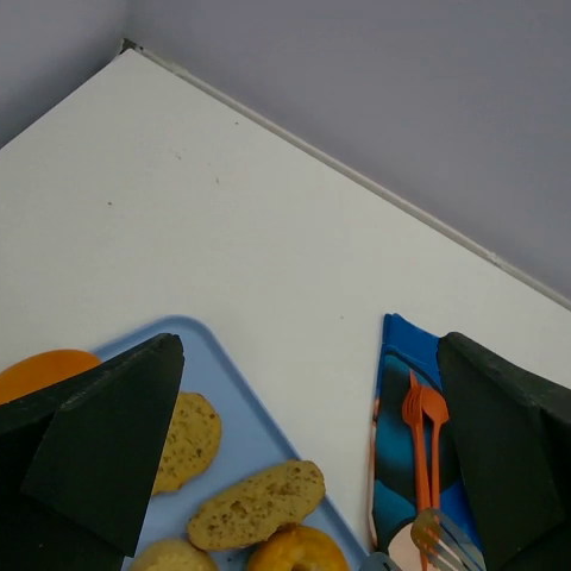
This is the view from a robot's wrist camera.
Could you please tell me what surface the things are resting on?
They are on a plain white surface, like a tabletop, next to a wall.
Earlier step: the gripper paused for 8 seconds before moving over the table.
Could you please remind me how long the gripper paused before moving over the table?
The gripper paused for 8 seconds.
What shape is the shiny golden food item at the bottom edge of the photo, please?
A ring with a central hole
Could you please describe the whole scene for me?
Two dark gripper fingers reach in over a white surface beside a plain greyish wall. On the left, a light blue tray holds bread-like items, including a golden ring-shaped one, with part of an orange object near its edge. On the right, orange utensils and a slotted metal utensil rest on a patterned blue cloth.
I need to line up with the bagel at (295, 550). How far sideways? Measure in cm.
1.8 cm to the left
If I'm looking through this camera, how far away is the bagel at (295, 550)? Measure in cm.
approximately 33.5 cm
